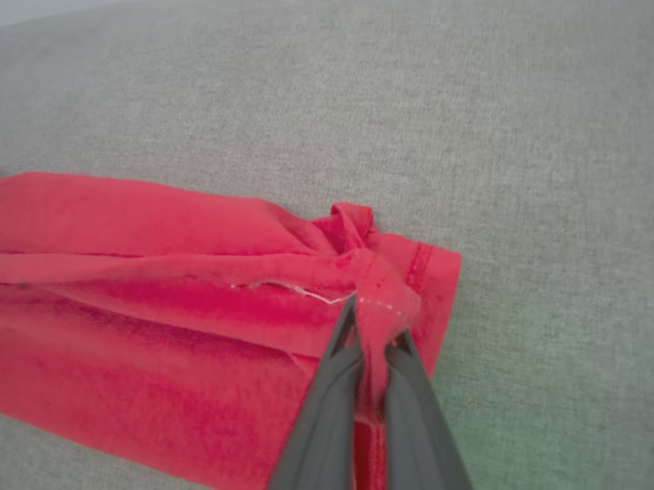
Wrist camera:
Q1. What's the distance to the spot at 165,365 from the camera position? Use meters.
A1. 0.157

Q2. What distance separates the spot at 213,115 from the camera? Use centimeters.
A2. 22.1

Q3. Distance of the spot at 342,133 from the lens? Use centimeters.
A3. 19.0

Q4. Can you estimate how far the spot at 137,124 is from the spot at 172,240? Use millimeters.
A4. 119

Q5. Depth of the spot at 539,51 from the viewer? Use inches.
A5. 7.3

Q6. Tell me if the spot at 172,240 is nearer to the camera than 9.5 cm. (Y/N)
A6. N.

